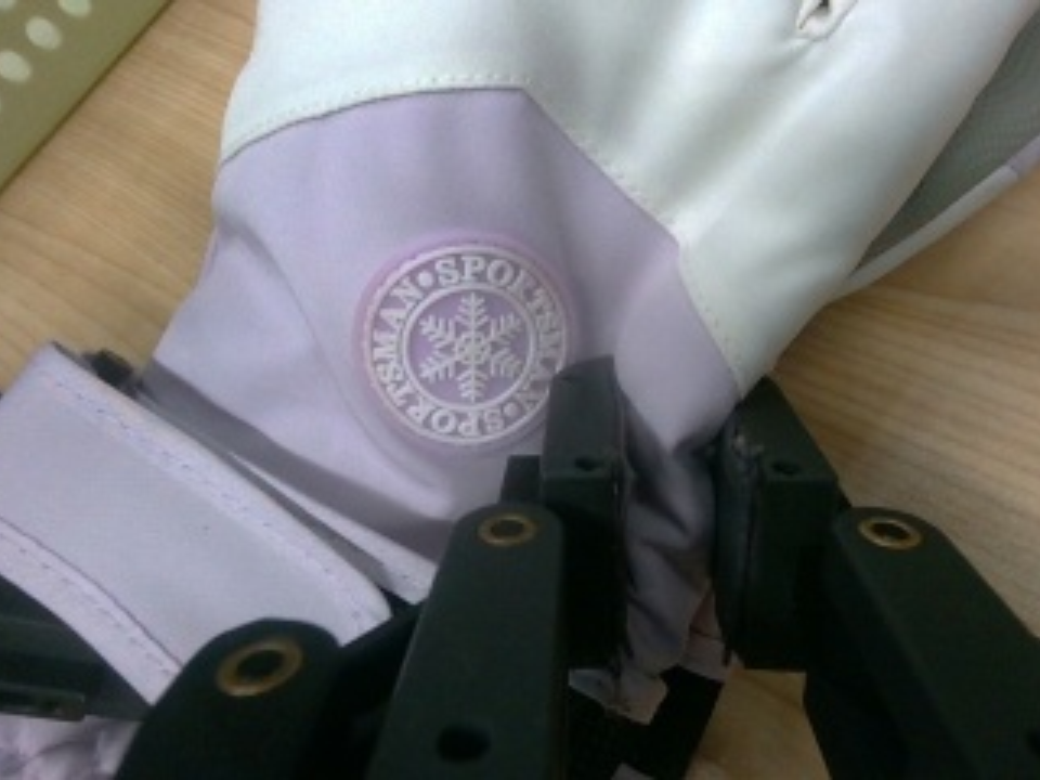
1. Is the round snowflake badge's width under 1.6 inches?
Yes
